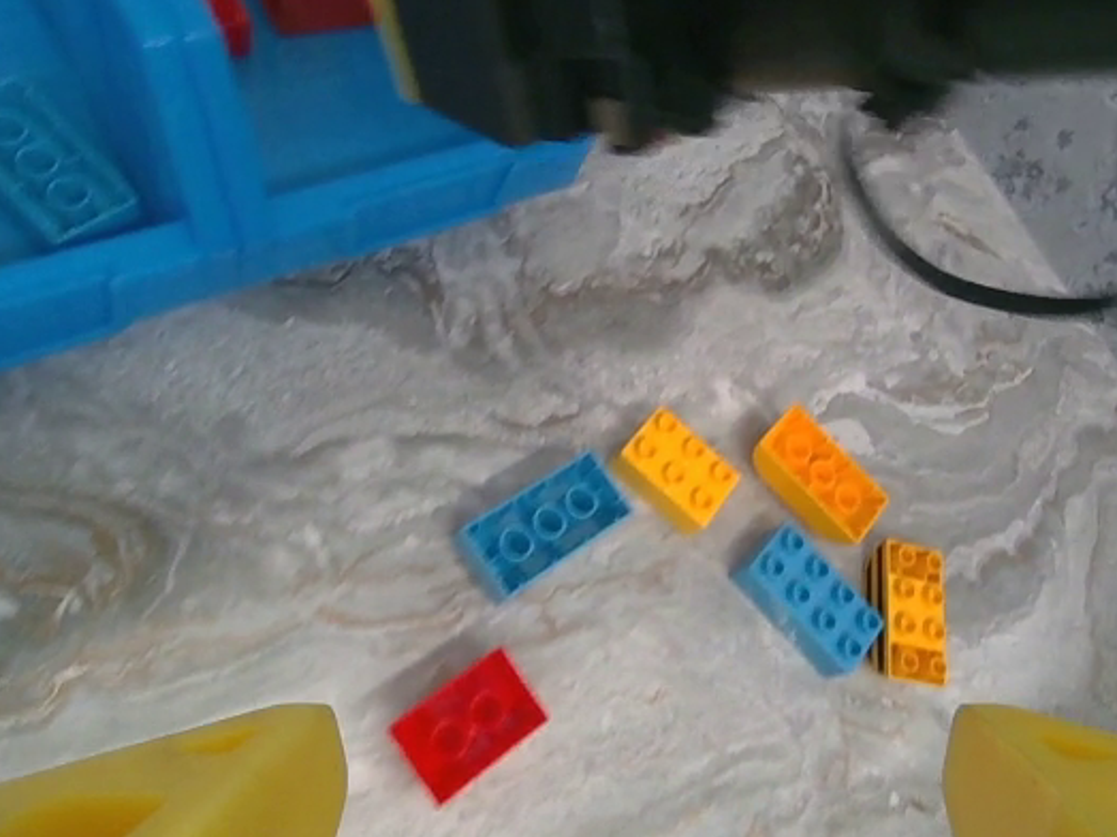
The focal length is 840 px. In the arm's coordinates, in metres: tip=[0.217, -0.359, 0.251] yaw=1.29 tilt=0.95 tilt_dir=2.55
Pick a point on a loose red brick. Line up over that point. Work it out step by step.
Loose red brick: pixel (468, 724)
Going straight down, the gripper lands at: (378, 801)
Offset right in the image ≈ 0.025 m
Offset up in the image ≈ 0.024 m
Image right, in the arm's axes = (cos(yaw), sin(yaw)) = (cos(1.29), sin(1.29)) = (0.277, 0.961)
Image up, in the arm's axes = (-sin(yaw), cos(yaw)) = (-0.961, 0.277)
Move = offset right · image right + offset up · image up = 0.025 · (0.277, 0.961) + 0.024 · (-0.961, 0.277) = (-0.016, 0.031) m
Target = tip + move = (0.217, -0.359) + (-0.016, 0.031) = (0.201, -0.328) m
Distance to move = √((-0.016)² + 0.031²) = 0.035 m
Lined up already (within 0.02 m)? 0.035 ≥ 0.02, so no
